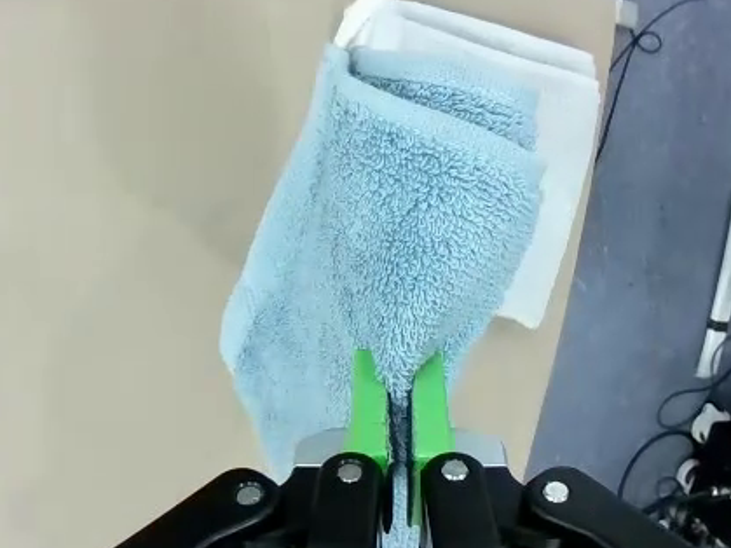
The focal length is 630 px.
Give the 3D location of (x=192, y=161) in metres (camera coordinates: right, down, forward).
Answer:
(-0.112, -0.072, 0.396)

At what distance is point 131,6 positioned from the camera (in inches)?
14.51

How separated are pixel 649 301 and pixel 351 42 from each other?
51.29 inches

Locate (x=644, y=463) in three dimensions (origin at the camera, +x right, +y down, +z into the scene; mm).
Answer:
(757, 525, 1566)

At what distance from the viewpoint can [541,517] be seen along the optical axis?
3.77 inches

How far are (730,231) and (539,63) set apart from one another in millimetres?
1297

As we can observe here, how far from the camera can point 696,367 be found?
151.7 centimetres

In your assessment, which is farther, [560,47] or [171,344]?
[171,344]

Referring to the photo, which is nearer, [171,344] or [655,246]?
[171,344]

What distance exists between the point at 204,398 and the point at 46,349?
0.121 metres

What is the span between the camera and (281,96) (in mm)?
394

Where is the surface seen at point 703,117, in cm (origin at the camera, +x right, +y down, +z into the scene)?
(83.3, -37.5, 137.1)

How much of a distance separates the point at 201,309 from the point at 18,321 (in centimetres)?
13.8

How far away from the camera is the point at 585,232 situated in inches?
55.17

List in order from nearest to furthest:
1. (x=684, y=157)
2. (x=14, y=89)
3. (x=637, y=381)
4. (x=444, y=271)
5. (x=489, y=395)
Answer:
1. (x=444, y=271)
2. (x=14, y=89)
3. (x=489, y=395)
4. (x=684, y=157)
5. (x=637, y=381)

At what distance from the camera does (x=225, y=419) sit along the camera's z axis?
1.438ft

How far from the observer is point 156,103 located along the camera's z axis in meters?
0.385

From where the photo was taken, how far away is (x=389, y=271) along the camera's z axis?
0.442 ft

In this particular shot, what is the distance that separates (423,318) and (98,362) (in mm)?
352

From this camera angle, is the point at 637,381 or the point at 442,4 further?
the point at 637,381

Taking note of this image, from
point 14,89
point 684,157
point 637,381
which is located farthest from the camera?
point 637,381

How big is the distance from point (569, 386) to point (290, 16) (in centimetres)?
130.8

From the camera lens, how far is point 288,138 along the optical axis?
400 millimetres
